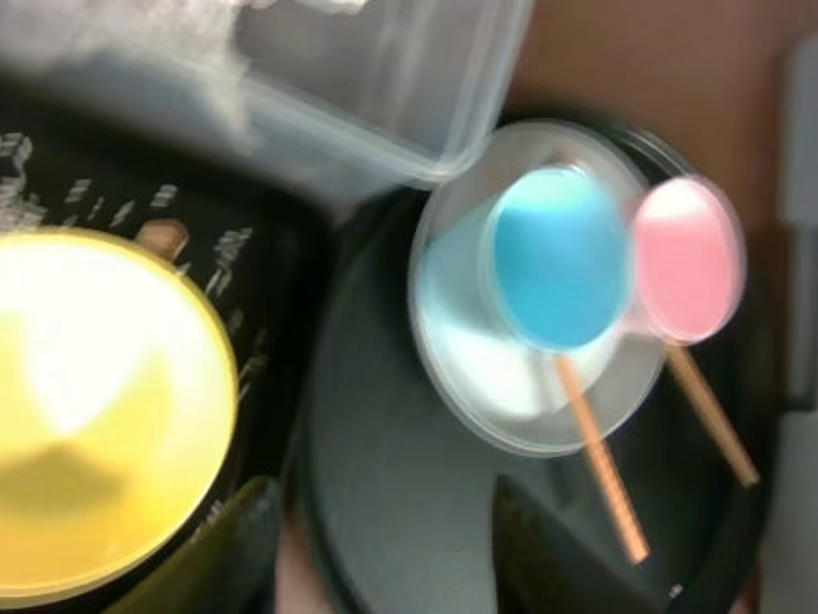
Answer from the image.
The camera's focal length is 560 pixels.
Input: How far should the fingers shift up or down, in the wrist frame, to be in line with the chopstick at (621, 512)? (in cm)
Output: 17.8cm down
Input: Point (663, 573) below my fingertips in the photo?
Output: yes
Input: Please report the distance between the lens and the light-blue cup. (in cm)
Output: 26.8cm
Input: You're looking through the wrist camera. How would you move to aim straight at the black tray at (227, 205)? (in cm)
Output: 7.6cm to the left, 0.1cm up
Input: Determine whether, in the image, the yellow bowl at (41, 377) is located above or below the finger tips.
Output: above
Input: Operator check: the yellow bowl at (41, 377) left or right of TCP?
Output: left
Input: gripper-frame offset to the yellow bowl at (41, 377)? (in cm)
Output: 14.2cm to the left, 5.2cm down, 11.8cm forward
